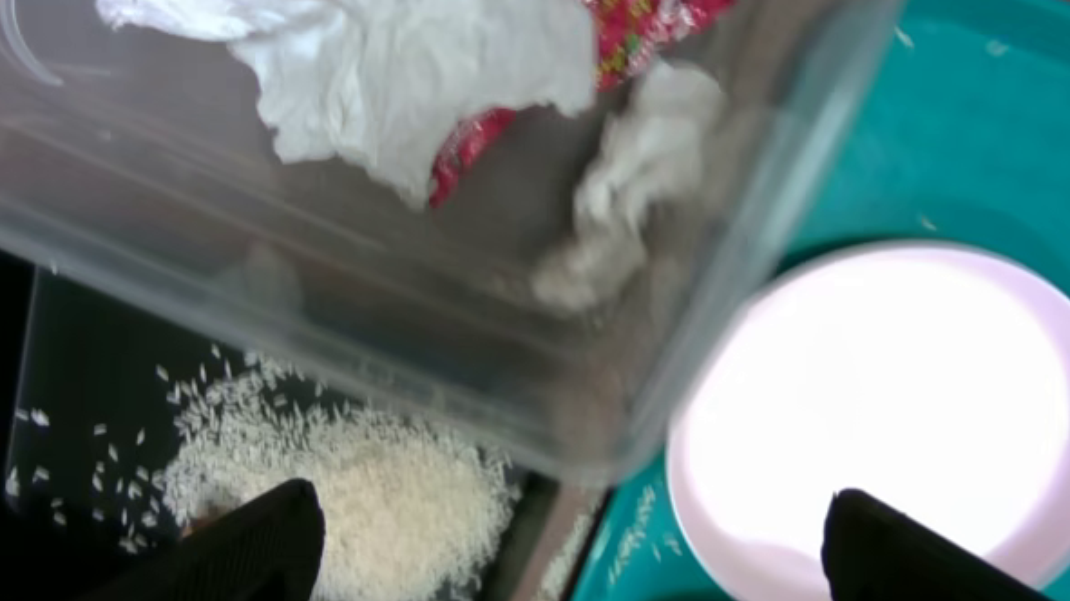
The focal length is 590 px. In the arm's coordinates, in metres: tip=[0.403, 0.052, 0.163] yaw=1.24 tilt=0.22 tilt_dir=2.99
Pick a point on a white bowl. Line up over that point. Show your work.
White bowl: at (909, 382)
Where the gripper would land: (589, 292)
Error right in the picture ≈ 0.142 m
Error up in the picture ≈ -0.039 m
Picture right, in the arm's axes = (cos(yaw), sin(yaw)) = (cos(1.24), sin(1.24)) = (0.325, 0.946)
Picture up, in the arm's axes = (-sin(yaw), cos(yaw)) = (-0.946, 0.325)
Move = error right × picture right + error up × picture up = 0.142 × (0.325, 0.946) + (-0.039) × (-0.946, 0.325) = (0.083, 0.122) m
Target = tip + move = (0.403, 0.052) + (0.083, 0.122) = (0.486, 0.174) m
Length of the move = √(0.083² + 0.122²) = 0.148 m
Already lined up (within 0.02 m)? 0.148 ≥ 0.02, so no
